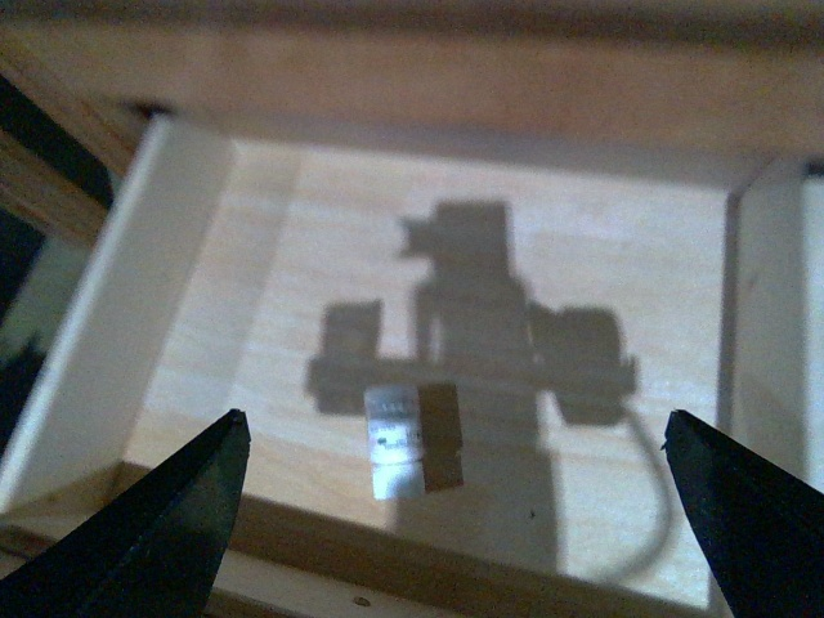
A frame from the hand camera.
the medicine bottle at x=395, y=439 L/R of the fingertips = Left
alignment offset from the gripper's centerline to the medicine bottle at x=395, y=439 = Left 0.017 meters and down 0.127 meters
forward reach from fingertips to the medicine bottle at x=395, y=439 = 0.130 meters
